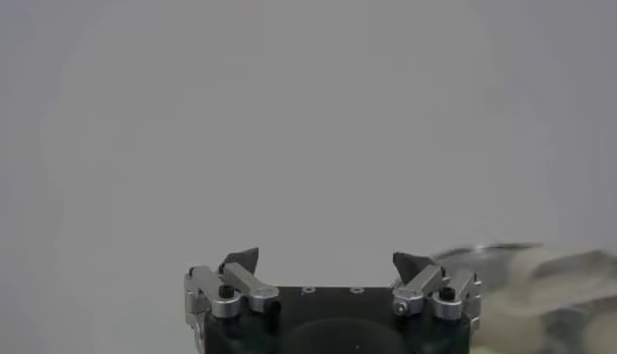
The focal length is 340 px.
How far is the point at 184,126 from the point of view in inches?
18.68

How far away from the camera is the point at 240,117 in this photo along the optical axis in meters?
0.490

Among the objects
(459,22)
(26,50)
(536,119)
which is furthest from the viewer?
(536,119)

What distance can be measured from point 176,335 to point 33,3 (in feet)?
1.616

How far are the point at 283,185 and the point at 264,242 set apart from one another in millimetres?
95

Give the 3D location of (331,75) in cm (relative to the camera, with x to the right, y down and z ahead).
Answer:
(3.5, -15.3, 51.1)

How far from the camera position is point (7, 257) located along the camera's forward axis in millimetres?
452

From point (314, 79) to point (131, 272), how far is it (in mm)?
394

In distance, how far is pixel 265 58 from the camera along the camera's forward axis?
1.598ft

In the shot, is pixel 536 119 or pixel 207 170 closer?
pixel 207 170

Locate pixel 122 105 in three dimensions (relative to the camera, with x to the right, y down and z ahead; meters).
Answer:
(-0.252, -0.097, 0.453)

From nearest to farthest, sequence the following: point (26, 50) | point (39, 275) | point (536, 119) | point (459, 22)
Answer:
point (26, 50), point (39, 275), point (459, 22), point (536, 119)

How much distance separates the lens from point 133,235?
1.584ft

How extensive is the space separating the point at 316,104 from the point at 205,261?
0.294 metres

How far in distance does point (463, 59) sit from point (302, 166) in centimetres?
31.9

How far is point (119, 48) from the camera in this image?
44.1 centimetres

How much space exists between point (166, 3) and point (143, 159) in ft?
0.696

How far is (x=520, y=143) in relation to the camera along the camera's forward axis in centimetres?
59.9

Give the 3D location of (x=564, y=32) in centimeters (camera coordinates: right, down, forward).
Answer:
(44.2, -25.0, 57.9)

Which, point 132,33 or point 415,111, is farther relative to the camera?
point 415,111

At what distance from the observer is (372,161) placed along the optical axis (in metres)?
0.543

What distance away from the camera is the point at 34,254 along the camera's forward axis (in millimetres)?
459
